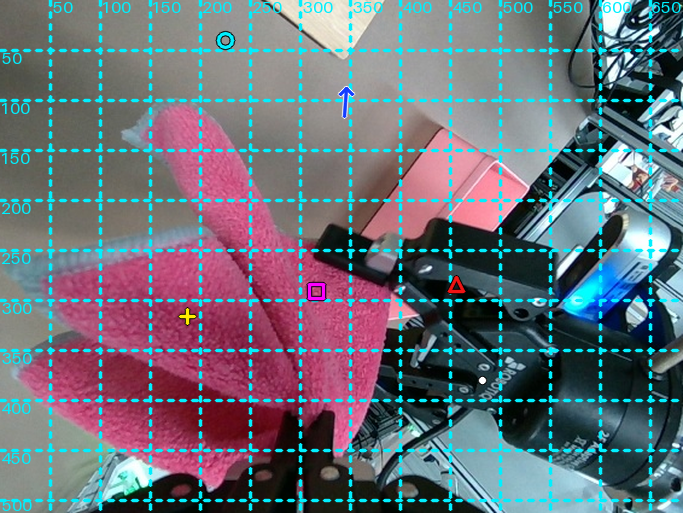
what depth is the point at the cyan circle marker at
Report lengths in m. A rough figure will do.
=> 0.37 m.
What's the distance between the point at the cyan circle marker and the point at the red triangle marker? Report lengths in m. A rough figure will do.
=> The distance is about 0.28 m.
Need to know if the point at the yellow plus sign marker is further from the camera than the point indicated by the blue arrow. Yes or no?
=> no
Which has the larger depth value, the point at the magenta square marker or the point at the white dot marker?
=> That would be the point at the white dot marker.
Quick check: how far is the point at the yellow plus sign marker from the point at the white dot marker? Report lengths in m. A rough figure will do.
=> Looks like 0.16 m.
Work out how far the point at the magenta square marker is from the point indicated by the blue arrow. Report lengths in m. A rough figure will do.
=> Roughly 0.37 m.
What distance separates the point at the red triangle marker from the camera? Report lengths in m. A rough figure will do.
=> The camera is 0.22 m from the point at the red triangle marker.
